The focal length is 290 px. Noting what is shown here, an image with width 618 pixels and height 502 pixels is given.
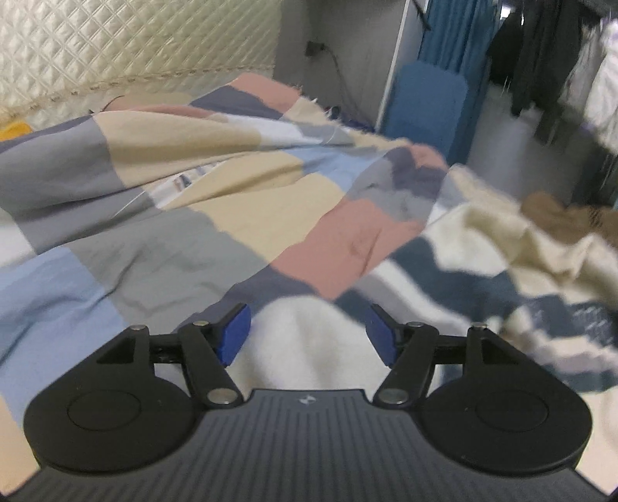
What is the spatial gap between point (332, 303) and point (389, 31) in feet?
5.06

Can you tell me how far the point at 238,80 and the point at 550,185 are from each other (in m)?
2.45

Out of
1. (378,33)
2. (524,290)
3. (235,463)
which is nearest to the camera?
(235,463)

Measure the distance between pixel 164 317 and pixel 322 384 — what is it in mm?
156

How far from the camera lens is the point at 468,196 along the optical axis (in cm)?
68.0

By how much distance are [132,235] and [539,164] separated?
2649mm

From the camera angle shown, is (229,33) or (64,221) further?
(229,33)

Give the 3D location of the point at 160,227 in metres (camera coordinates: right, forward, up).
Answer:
(-0.179, 0.317, 0.027)

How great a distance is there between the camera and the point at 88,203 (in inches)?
11.62

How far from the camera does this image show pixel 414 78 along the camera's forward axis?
50.25 inches

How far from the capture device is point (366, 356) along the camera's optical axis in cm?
25.1

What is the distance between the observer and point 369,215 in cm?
47.4

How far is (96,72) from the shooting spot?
0.47 m

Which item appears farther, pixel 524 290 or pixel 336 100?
pixel 336 100

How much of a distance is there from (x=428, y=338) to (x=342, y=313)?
0.644 ft

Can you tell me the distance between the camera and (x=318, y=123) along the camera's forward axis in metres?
0.77

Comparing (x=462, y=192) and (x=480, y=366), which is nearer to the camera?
(x=480, y=366)

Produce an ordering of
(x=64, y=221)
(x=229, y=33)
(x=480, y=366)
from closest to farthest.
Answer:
(x=480, y=366), (x=64, y=221), (x=229, y=33)

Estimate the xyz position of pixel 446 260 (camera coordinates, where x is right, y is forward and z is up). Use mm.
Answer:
(191, 373, -14)

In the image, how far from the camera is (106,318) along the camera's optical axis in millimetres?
224

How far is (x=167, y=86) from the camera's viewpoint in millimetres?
700

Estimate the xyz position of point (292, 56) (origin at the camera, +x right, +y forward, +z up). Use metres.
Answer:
(-0.087, 1.238, 0.989)

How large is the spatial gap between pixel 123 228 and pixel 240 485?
1.095 feet
